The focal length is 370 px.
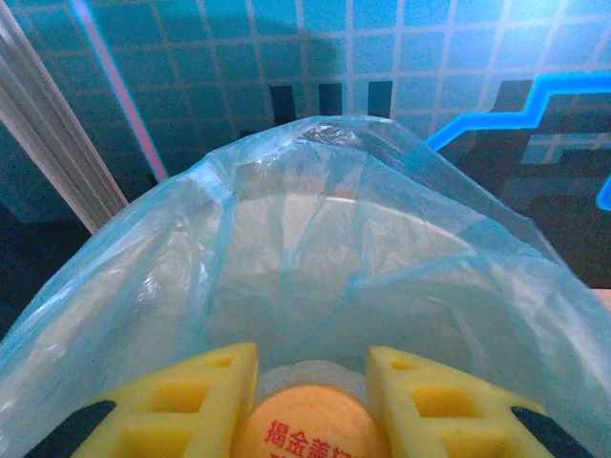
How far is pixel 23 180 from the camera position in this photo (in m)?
0.345

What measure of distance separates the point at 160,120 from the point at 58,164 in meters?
0.114

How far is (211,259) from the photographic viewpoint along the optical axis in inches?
8.32

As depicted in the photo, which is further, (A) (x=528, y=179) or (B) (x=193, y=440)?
(A) (x=528, y=179)

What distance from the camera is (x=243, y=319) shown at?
0.799 feet

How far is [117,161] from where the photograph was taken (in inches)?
15.86

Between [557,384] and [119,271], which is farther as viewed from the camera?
[119,271]

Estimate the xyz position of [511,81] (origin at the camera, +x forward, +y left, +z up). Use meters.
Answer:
(0.303, -0.170, 0.121)

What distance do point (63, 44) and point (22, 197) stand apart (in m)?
0.144

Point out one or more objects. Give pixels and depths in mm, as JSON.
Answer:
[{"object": "held bottle", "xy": [310, 429], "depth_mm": 70}, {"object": "bin", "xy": [315, 248], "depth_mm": 218}]

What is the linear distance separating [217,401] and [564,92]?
0.363 metres

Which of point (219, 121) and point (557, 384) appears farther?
point (219, 121)

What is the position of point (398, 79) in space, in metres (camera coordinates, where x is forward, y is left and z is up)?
(0.312, -0.078, 0.125)

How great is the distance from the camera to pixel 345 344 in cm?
24.3

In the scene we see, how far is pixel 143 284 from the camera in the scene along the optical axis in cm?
18.9

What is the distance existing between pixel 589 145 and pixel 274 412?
1.291ft

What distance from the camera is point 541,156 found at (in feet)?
1.155

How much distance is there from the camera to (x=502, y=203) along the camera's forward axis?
0.398m
